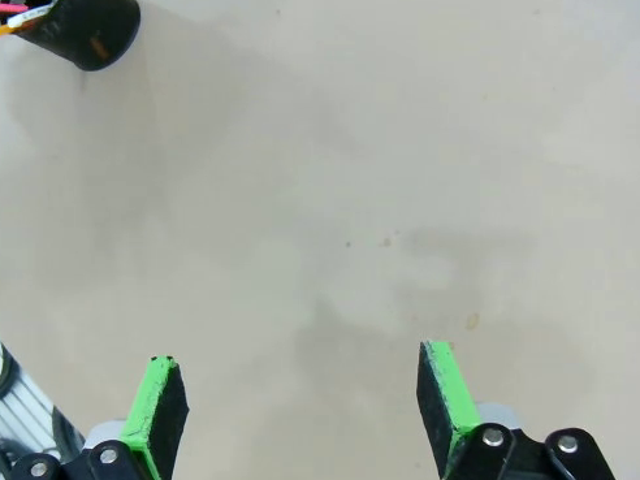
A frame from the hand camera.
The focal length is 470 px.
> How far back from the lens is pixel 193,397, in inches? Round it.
13 inches
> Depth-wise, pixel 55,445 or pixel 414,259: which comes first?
pixel 414,259
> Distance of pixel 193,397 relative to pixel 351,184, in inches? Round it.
8 inches
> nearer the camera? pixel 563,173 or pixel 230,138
pixel 563,173
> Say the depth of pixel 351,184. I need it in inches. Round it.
13 inches
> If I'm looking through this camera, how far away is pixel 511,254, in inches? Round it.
12 inches
